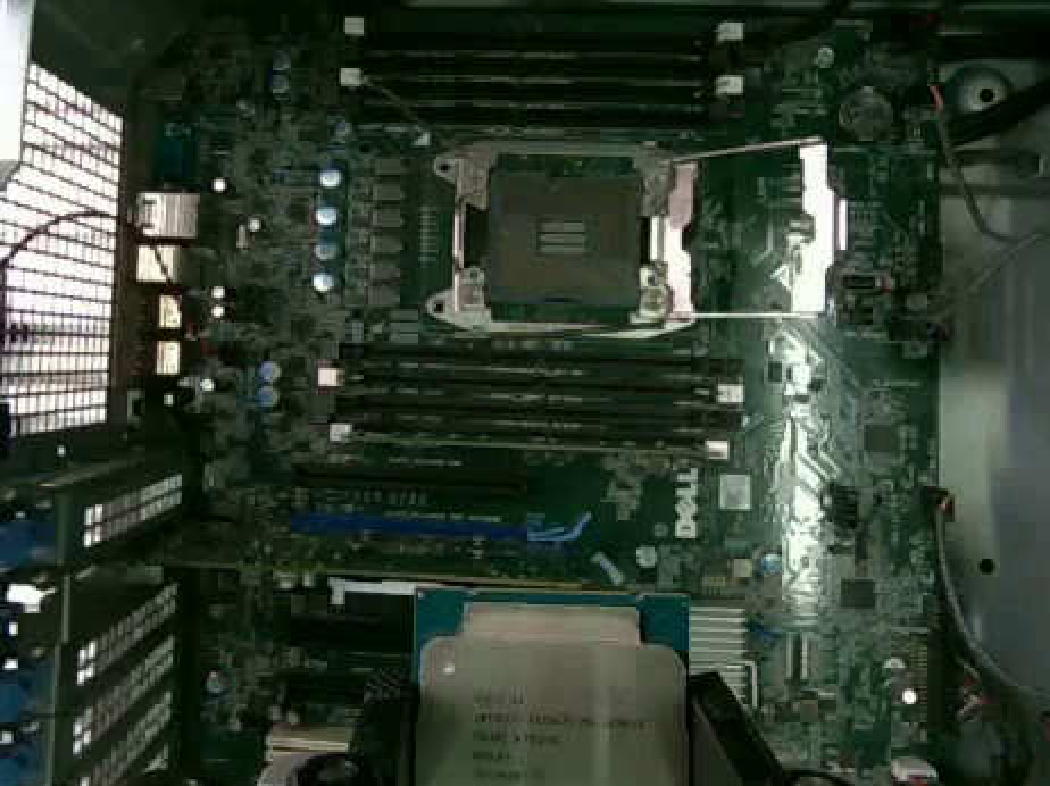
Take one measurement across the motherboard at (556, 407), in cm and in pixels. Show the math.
Physical size ≈ 31.1 cm
Endpoints: (162, 407), (935, 407)
Size in the image = 935 − 162 = 773 px
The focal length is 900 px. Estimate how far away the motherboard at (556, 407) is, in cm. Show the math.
Depth = focal length × physical size ÷ size in the image = 900 × 31.1 ÷ 773 = 36.2 cm
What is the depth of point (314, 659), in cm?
36.4
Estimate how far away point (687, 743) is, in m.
0.130
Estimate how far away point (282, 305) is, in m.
0.375
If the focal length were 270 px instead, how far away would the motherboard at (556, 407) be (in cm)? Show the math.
Depth = focal length × physical size ÷ size in the image = 270 × 31.1 ÷ 773 = 10.9 cm
